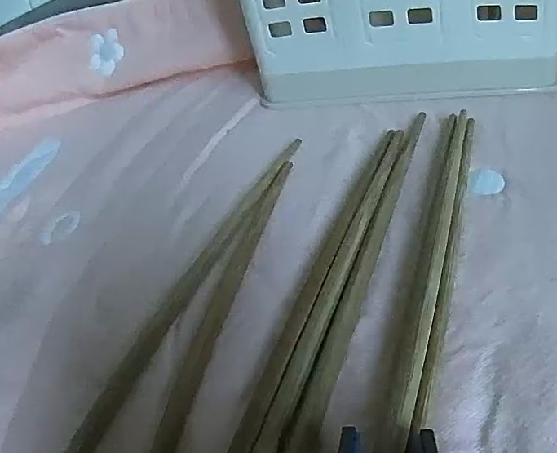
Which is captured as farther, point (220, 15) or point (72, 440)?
point (220, 15)

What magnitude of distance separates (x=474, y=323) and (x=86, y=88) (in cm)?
44.9

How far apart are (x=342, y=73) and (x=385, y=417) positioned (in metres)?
0.22

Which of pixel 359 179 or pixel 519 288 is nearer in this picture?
pixel 519 288

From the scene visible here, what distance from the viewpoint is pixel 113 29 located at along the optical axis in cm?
43.8

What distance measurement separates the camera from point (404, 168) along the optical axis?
0.23 metres

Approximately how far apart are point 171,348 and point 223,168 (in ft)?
0.40

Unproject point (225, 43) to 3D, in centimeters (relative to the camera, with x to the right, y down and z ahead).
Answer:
(-4.9, -15.3, 40.0)

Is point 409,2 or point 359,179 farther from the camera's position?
point 409,2

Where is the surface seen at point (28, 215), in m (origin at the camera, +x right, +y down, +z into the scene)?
(-0.172, -0.014, 0.315)

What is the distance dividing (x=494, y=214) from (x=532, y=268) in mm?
35

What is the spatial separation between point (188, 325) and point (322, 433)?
7.4 cm

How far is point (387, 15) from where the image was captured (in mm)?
271

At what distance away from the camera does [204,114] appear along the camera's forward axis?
35.2 cm

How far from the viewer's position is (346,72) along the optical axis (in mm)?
300

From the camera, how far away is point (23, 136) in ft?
1.55

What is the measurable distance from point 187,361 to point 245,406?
32mm

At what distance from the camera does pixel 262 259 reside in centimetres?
20.8

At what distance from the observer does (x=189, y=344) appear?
0.18 m

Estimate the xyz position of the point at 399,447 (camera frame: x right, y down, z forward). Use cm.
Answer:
(3.2, 6.1, 12.6)

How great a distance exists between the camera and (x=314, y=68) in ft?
1.00

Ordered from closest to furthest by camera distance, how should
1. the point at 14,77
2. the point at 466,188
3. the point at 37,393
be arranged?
the point at 37,393 < the point at 466,188 < the point at 14,77

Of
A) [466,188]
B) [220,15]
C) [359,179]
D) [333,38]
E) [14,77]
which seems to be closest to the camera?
[466,188]
